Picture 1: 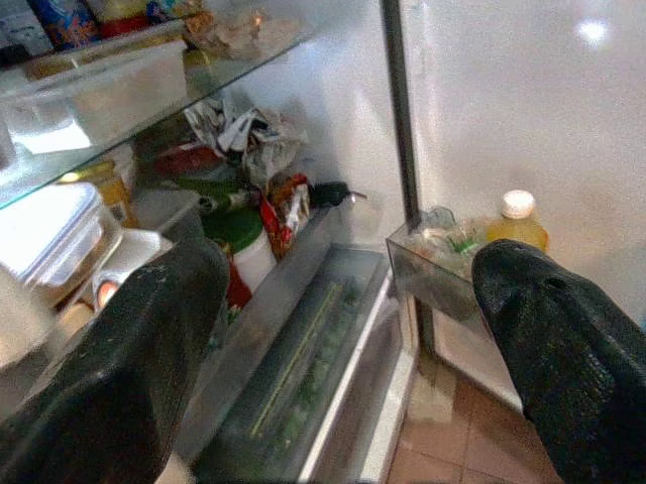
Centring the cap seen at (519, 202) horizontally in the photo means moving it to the left.
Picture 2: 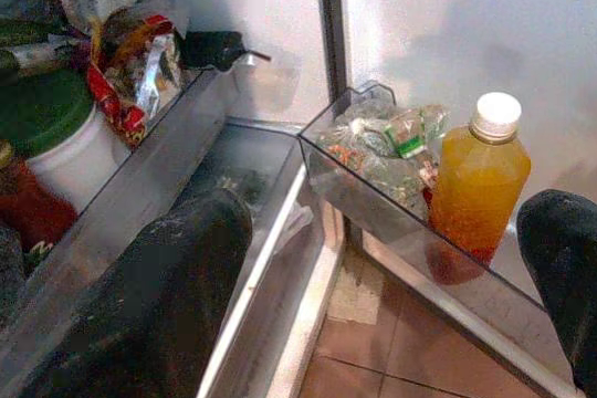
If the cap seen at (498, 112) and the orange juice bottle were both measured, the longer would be the orange juice bottle.
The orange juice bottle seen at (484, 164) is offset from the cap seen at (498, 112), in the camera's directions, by 0.3 centimeters to the left, 3.0 centimeters down and 1.7 centimeters forward.
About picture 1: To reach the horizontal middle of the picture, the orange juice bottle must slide left.
